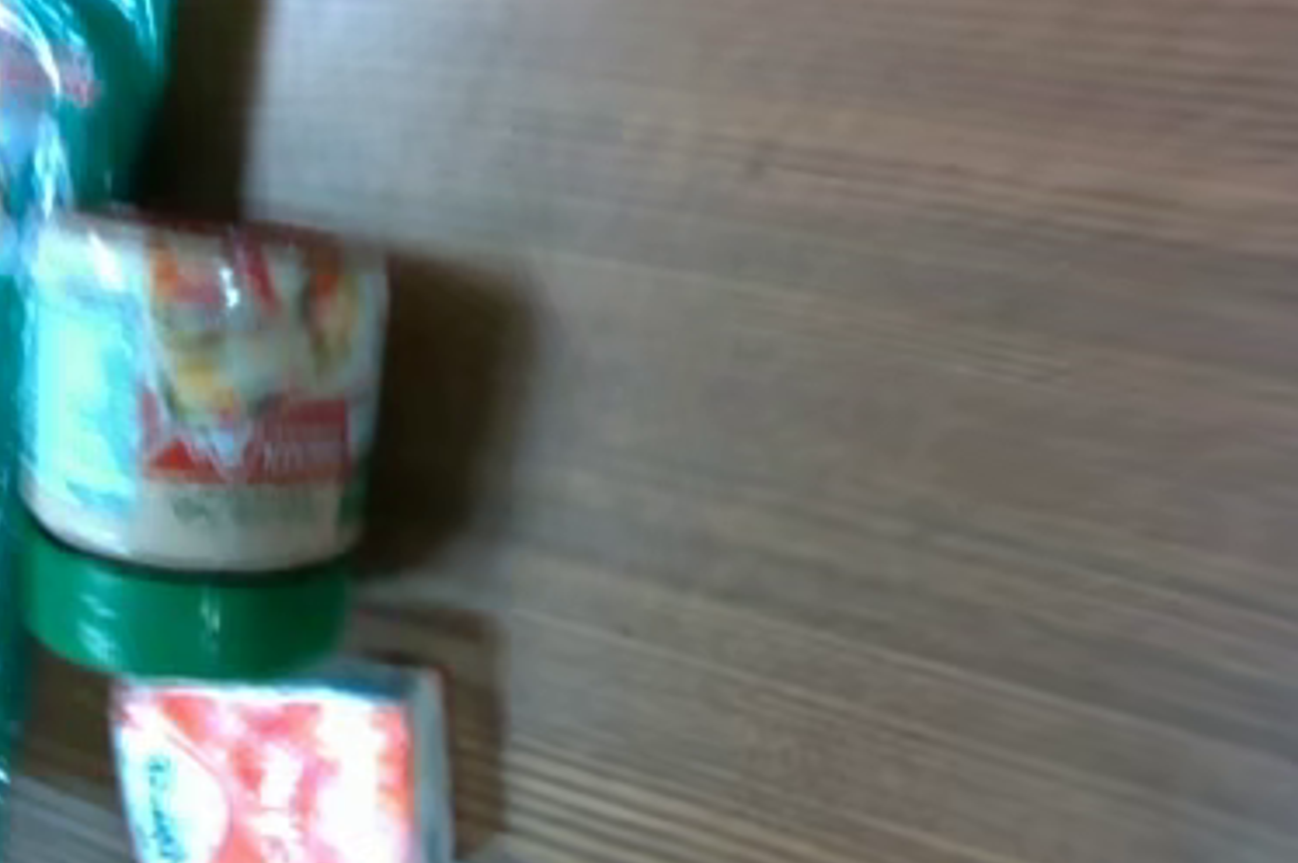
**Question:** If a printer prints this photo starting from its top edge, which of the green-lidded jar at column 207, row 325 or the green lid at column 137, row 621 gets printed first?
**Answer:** the green-lidded jar

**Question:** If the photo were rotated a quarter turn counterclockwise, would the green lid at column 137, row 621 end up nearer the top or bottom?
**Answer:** bottom

